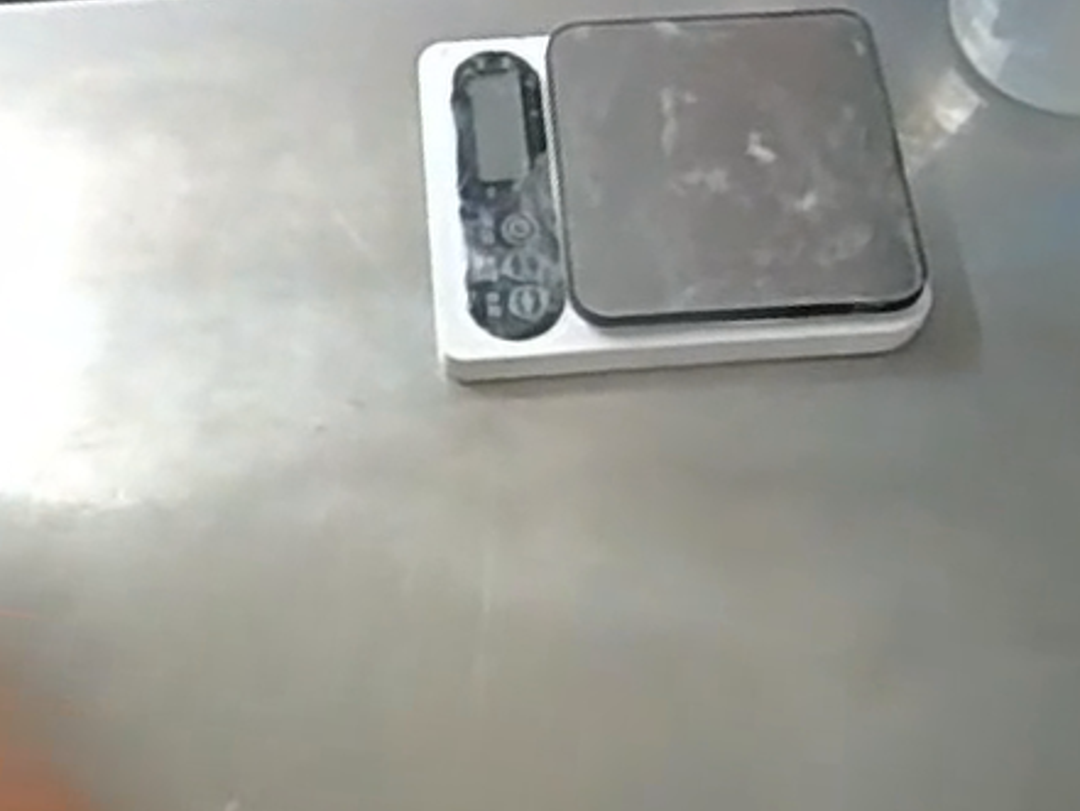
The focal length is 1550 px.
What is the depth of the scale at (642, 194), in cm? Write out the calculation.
Opposite edges: (424, 194), (911, 194)
Physical size ≈ 17.9 cm
Size in the image = 911 − 424 = 487 px
Depth = focal length × physical size / size in the image = 1550 × 17.9 / 487 = 57.0 cm
